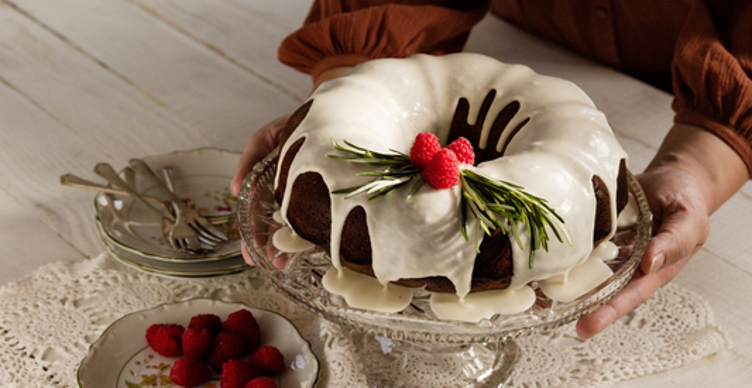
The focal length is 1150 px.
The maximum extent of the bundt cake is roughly 0.245 m.
